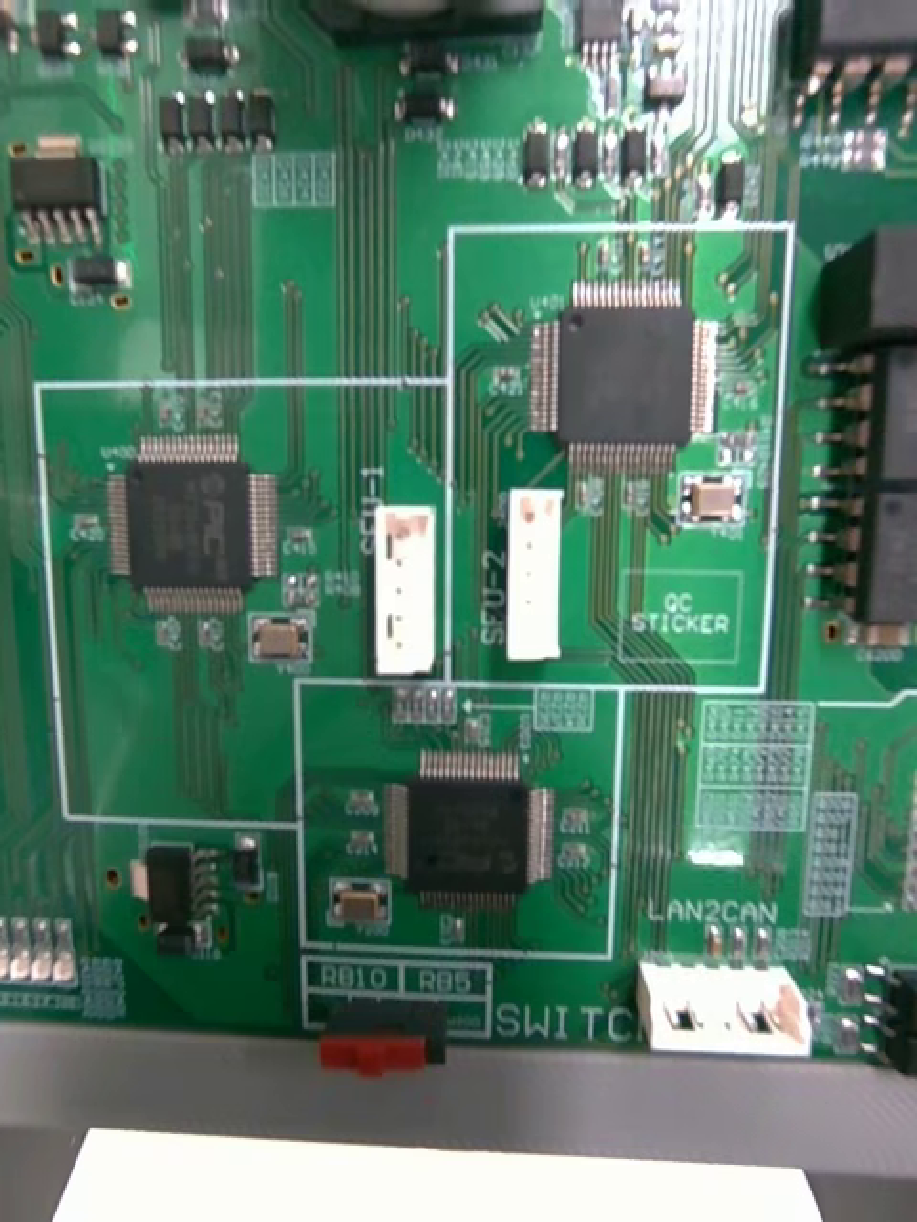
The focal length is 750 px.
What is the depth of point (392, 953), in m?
0.063
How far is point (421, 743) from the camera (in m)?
0.060
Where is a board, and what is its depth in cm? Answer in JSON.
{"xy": [682, 697], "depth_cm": 5.8}
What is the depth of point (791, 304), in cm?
5.4
